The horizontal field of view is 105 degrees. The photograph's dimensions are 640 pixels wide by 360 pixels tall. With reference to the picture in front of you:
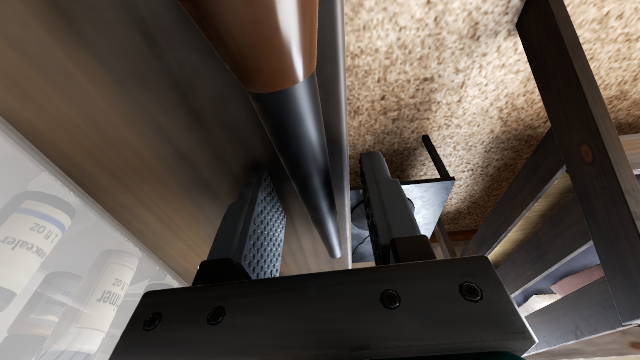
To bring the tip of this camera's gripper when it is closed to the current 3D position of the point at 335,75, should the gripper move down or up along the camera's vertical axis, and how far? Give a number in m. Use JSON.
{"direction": "up", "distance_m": 0.044}

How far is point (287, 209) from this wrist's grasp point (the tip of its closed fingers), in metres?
0.03

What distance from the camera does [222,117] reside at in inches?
4.13

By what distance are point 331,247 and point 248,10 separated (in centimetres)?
12.3

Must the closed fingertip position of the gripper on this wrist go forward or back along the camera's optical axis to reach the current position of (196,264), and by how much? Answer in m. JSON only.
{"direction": "forward", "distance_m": 0.078}

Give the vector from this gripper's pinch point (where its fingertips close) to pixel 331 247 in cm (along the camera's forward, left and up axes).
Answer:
(1.4, -0.7, -3.5)

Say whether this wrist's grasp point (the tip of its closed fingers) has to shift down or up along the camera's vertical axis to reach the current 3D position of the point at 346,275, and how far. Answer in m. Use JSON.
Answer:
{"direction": "down", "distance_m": 0.020}

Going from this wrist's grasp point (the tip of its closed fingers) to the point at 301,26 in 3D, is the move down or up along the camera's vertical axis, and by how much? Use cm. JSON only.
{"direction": "up", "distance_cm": 3.9}

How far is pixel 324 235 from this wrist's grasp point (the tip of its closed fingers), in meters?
0.03

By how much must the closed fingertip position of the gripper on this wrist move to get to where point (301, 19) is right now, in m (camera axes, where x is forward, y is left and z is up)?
(-0.076, 0.003, 0.040)

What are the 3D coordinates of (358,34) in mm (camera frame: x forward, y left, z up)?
(797, -124, 468)

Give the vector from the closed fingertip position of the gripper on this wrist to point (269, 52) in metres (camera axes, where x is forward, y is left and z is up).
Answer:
(-0.075, 0.011, 0.034)

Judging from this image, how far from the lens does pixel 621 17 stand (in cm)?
79.0

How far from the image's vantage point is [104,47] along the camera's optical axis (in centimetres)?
8.3

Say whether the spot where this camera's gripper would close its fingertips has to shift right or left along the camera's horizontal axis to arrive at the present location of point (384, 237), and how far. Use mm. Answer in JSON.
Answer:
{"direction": "right", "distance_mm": 21}

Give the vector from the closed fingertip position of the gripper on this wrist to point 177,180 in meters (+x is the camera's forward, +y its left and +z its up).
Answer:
(0.001, 0.076, 0.004)

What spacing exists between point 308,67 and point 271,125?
0.068 ft

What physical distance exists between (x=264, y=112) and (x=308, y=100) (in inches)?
0.53

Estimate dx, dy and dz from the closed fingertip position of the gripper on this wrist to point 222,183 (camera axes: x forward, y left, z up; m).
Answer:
(0.004, 0.053, 0.003)

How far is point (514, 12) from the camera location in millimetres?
768
